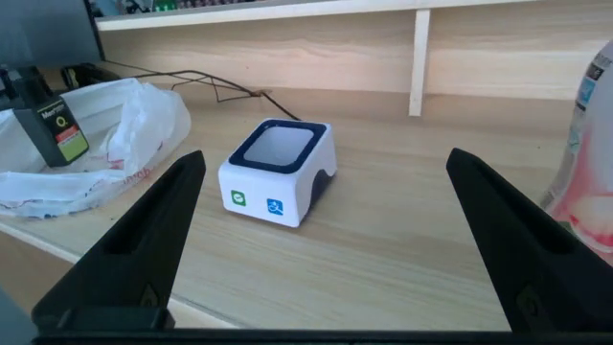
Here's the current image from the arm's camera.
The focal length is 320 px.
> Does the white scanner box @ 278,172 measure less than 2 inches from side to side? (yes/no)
no
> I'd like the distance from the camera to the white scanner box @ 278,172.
approx. 10.9 inches
